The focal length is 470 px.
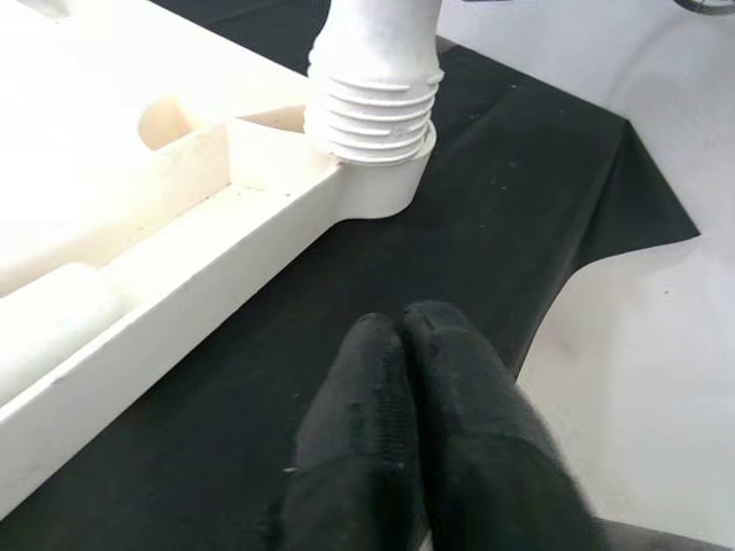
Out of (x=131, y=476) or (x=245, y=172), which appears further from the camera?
(x=245, y=172)

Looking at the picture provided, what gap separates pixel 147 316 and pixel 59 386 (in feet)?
0.092

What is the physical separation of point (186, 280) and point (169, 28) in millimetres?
183

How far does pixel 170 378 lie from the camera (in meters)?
0.167

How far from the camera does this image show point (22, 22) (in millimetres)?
244

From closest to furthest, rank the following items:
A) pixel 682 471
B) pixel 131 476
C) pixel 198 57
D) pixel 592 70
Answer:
pixel 131 476 < pixel 198 57 < pixel 592 70 < pixel 682 471

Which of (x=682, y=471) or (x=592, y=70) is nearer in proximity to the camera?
(x=592, y=70)

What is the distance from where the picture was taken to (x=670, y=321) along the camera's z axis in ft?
1.438

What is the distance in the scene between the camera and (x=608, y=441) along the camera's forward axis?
0.587m

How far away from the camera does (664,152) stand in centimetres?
37.4

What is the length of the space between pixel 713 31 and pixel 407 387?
1.274 ft

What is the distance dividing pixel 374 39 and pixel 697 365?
0.454m

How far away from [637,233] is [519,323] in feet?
0.795

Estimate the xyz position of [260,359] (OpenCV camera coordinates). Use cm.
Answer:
(-4.3, 3.2, 17.8)

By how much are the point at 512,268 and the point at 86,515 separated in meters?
0.202

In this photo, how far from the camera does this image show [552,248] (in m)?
0.255

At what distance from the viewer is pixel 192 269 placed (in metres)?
0.146

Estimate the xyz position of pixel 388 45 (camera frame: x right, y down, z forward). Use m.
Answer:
(0.006, -0.090, 0.179)

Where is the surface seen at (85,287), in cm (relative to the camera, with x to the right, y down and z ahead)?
(-8.9, 0.3, 14.4)

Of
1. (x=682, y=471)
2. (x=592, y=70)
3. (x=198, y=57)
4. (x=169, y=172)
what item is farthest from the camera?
(x=682, y=471)

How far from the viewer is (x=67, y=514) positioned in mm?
134

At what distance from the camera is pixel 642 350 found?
1.562 ft

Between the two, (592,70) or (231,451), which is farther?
(592,70)
